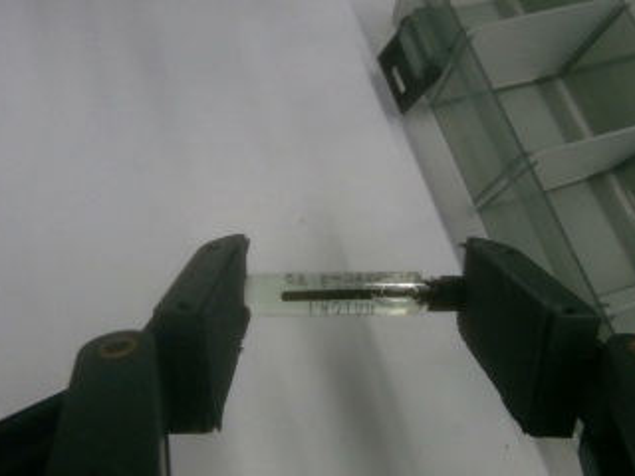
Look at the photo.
- Calculate the distance from the spot at 570,24 to the spot at 209,455.
A. 107 millimeters
B. 194 millimeters
C. 59 millimeters
- B. 194 millimeters
- the depth at the spot at 256,207?
A. 302 millimeters
B. 161 millimeters
C. 86 millimeters
- B. 161 millimeters
- Next: the spot at 358,419 or the spot at 298,284, which is closer to the camera?
A. the spot at 358,419
B. the spot at 298,284
- B. the spot at 298,284
- Estimate depth: the spot at 62,330.
A. 143 millimeters
B. 264 millimeters
- A. 143 millimeters
- Please tell me the depth of the spot at 143,28 as seen from the camera.
A. 181 millimeters
B. 97 millimeters
- A. 181 millimeters
- Of the spot at 570,24 and the spot at 209,455, is the latter farther from the camera?
A. Yes
B. No
- B. No
- So how far is the spot at 256,207 from the spot at 62,330?
A. 237 millimeters
B. 136 millimeters
C. 78 millimeters
- C. 78 millimeters
